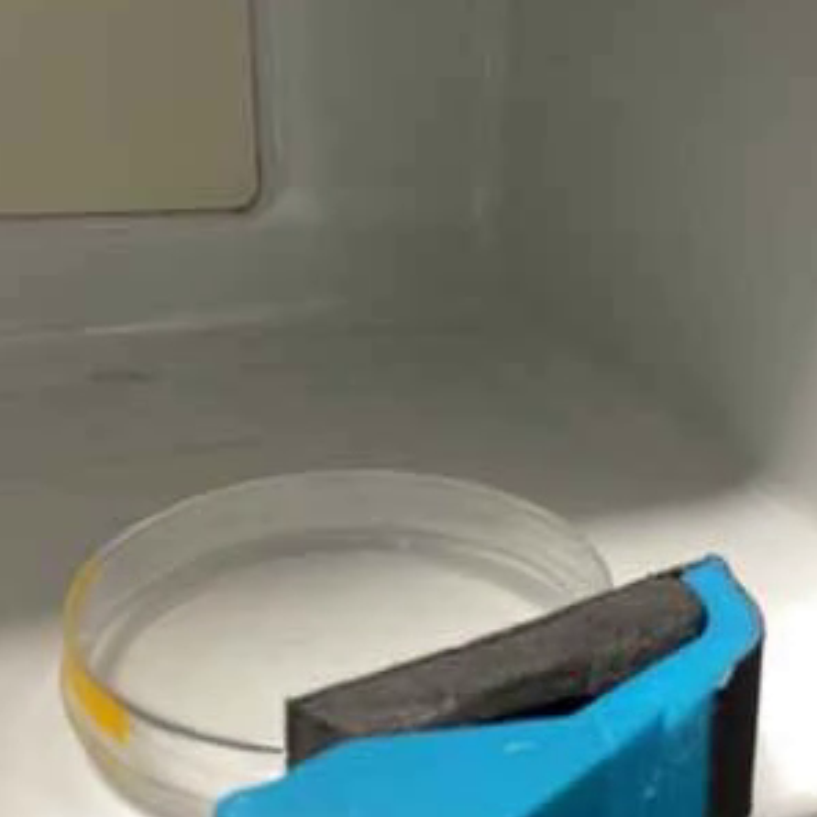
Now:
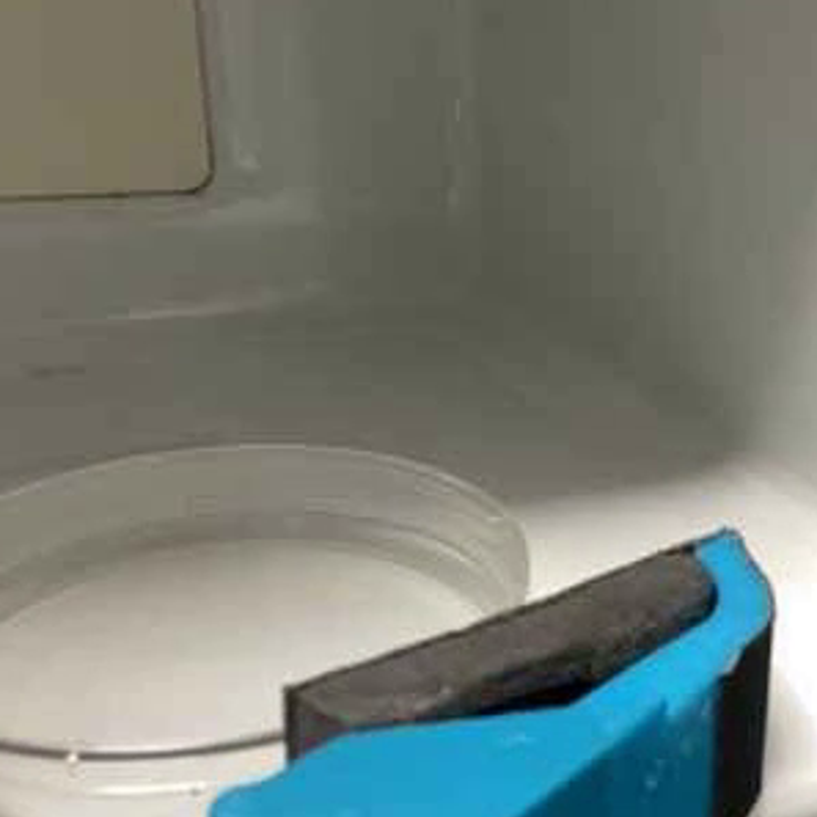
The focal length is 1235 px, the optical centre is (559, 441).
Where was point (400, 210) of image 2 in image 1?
[429, 230]
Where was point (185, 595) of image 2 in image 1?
[297, 600]
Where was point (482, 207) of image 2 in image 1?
[505, 229]
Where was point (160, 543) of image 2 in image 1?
[268, 552]
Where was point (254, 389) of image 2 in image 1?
[309, 400]
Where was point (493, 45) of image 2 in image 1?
[524, 83]
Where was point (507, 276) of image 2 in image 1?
[528, 295]
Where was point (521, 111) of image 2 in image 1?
[549, 146]
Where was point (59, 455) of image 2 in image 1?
[144, 461]
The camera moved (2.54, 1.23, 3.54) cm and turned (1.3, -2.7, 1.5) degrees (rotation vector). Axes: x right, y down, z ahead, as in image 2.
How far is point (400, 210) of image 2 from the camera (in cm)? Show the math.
In image 1: (429, 230)
Lens distortion: small
With the camera's turn undone = (429, 230) rotated by (-1.3, 2.7, -1.5) degrees = (483, 262)
Parallax in x = 483 - 400 = 83 px
Pixels from centre = 483 - 559 = -76 px
Depth = (focal length · move right - pixels from centre · move ahead) / parallax = (1235 · 2.54 - (-76) · 3.54) / 83 = (3136.9 - (-269.04)) / 83 = 3405.94 / 83 = 41.0 cm
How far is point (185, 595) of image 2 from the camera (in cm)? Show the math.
In image 1: (297, 600)
Lens distortion: small
With the camera's turn undone = (297, 600) rotated by (-1.3, 2.7, -1.5) degrees = (361, 633)
Parallax in x = 361 - 185 = 176 px
Pixels from centre = 361 - 559 = -198 px
Depth = (focal length · move right - pixels from centre · move ahead) / parallax = (1235 · 2.54 - (-198) · 3.54) / 176 = (3136.9 - (-700.92)) / 176 = 3837.82 / 176 = 21.8 cm
